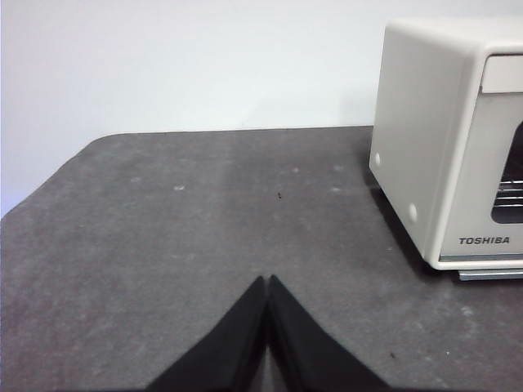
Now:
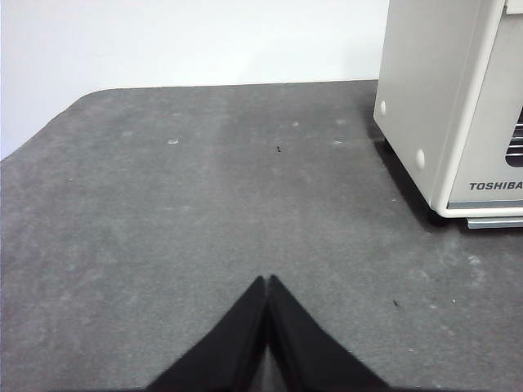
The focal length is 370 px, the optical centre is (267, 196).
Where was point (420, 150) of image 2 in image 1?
[412, 204]
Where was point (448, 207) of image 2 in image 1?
[440, 260]
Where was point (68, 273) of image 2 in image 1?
[79, 323]
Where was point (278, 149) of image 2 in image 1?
[279, 195]
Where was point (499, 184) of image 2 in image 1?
[487, 239]
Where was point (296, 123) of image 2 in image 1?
[296, 169]
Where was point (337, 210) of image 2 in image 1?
[336, 259]
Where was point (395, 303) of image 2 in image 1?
[391, 355]
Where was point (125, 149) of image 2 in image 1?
[133, 195]
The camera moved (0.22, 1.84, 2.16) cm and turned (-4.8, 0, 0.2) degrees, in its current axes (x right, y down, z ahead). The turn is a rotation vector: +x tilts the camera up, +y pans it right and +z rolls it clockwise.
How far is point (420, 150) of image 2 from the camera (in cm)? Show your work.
Same point in image 1: (412, 204)
Lens distortion: small
With the camera's turn undone = (412, 204) rotated by (4.8, 0, -0.2) degrees = (412, 172)
Parallax in y = 172 - 150 = 22 px
Pixels from centre = 172 - 196 = -24 px
Depth = (focal length · move down - pixels from centre · move ahead) / parallax = (370 · 1.84 - (-24) · 2.16) / 22 = (680.8 - (-51.84)) / 22 = 732.64 / 22 = 33.3 cm
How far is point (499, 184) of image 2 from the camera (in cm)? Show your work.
Same point in image 1: (487, 239)
Lens distortion: small
With the camera's turn undone = (487, 239) rotated by (4.8, 0, -0.2) degrees = (486, 207)
Parallax in y = 207 - 184 = 23 px
Pixels from centre = 207 - 196 = 11 px
Depth = (focal length · move down - pixels from centre · move ahead) / parallax = (370 · 1.84 - 11 · 2.16) / 23 = (680.8 - 23.76) / 23 = 657.04 / 23 = 28.6 cm
